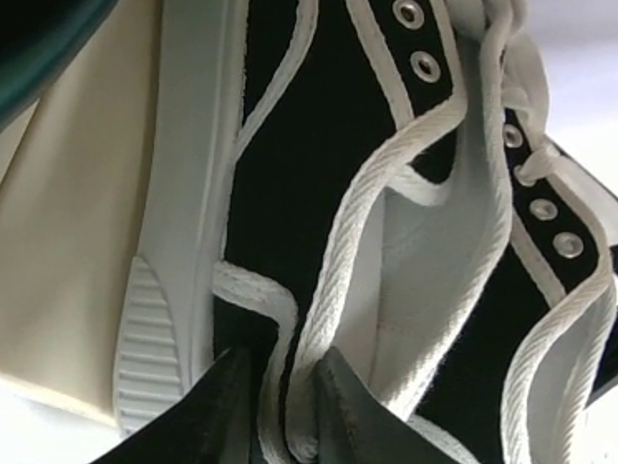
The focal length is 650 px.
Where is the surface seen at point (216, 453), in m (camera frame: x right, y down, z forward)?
(-0.013, 0.030, 0.085)

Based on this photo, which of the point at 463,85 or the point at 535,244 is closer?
the point at 463,85

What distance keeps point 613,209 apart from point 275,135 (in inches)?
7.03

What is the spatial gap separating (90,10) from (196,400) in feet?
0.377

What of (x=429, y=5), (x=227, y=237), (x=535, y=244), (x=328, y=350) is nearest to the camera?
(x=328, y=350)

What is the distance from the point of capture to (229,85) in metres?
0.174

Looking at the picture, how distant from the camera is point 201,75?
182 mm

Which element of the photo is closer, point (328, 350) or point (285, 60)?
point (328, 350)

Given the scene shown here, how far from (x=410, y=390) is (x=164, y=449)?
7.8 cm

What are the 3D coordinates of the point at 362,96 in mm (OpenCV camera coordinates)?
(13, -33, 164)

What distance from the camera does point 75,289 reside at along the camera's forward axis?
170mm

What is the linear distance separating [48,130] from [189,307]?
0.061m

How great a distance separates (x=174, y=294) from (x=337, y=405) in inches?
2.89

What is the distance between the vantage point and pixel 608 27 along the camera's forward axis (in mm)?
349

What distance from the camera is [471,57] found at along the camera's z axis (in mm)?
198

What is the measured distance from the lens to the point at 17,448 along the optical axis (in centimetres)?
17.4

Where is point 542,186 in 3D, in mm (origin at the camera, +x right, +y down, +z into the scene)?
(82, -16, 235)

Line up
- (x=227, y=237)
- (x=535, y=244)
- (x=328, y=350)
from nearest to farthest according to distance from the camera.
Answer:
(x=328, y=350) → (x=227, y=237) → (x=535, y=244)

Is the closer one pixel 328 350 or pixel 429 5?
pixel 328 350

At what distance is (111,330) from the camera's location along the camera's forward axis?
18.0cm

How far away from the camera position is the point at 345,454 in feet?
0.288

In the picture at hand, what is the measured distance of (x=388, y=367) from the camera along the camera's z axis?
15.5 centimetres

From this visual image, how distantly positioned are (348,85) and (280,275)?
5.2 cm
